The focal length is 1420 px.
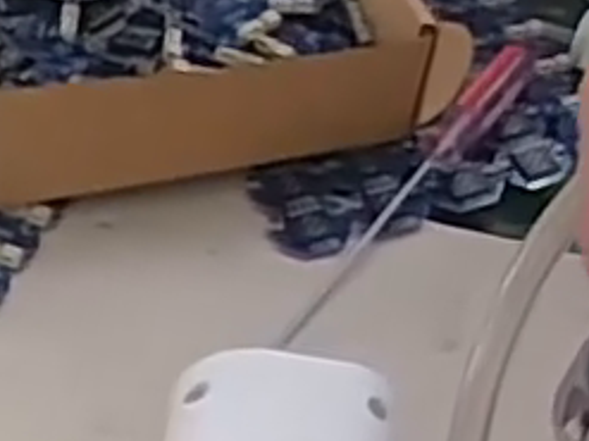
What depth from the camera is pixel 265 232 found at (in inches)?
19.86

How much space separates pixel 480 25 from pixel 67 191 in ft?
0.647

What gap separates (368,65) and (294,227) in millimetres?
63

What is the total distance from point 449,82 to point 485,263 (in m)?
0.096

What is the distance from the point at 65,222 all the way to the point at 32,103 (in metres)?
0.052

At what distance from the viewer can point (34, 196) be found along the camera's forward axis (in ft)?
1.588

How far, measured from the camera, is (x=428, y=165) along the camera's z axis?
1.708 ft

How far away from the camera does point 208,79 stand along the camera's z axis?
47.8cm

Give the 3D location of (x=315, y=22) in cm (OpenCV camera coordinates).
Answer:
(0.8, -7.4, 53.3)

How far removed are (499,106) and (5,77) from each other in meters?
0.183

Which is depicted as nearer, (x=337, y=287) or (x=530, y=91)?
(x=337, y=287)

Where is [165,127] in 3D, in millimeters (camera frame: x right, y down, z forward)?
(-43, -31, 484)

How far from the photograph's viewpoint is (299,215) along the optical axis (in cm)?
51.0

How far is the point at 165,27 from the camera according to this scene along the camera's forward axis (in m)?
0.520

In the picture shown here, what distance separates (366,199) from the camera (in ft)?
1.694

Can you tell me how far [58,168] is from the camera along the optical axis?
18.85 inches

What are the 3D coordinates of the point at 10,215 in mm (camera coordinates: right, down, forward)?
(-94, -2, 483)

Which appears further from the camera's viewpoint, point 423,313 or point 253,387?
point 423,313

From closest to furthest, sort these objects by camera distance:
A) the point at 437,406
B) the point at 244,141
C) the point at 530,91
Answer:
the point at 437,406
the point at 244,141
the point at 530,91

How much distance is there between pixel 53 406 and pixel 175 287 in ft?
0.209

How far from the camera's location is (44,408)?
439 mm

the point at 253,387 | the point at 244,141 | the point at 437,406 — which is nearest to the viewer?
the point at 253,387
